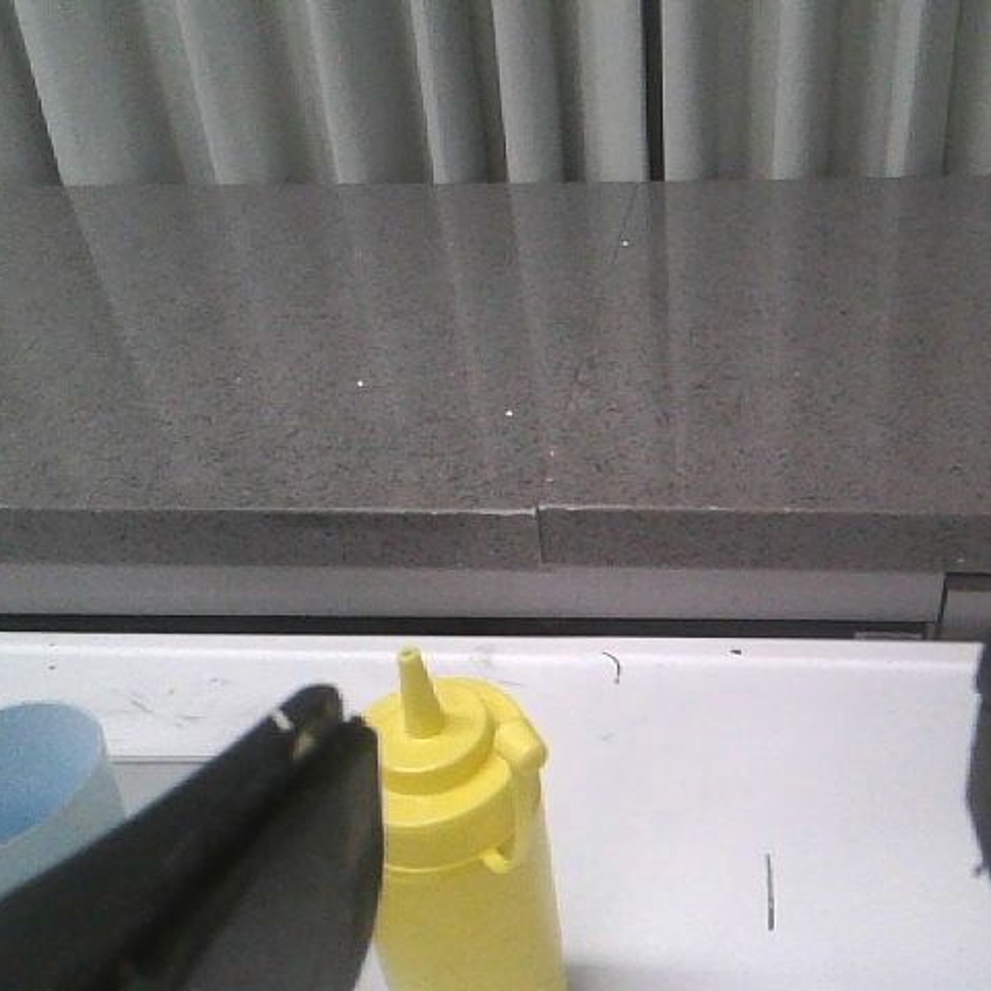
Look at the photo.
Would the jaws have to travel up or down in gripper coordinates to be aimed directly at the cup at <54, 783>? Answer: Down.
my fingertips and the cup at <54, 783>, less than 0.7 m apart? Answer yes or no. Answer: Yes.
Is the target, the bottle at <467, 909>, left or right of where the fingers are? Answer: Left.
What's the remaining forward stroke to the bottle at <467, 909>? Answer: About 14.6 cm.
